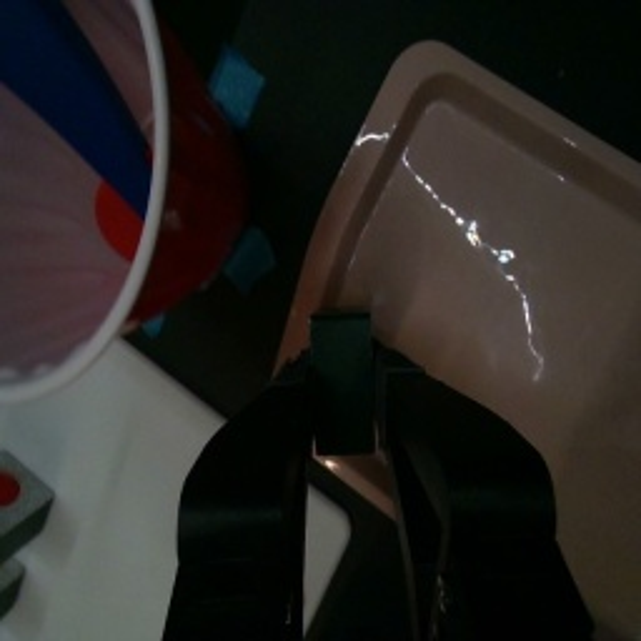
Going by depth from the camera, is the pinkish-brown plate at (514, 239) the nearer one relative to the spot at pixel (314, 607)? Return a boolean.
true
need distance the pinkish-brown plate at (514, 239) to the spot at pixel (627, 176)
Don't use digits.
four centimetres
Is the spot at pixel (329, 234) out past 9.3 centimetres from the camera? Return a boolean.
true
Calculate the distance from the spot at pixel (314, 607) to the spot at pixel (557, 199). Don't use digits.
nineteen centimetres
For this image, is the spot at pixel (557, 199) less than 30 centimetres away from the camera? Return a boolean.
true
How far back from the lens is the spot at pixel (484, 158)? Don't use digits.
seventeen centimetres
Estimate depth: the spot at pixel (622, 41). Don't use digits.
fifteen centimetres
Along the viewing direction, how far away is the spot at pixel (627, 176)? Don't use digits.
sixteen centimetres
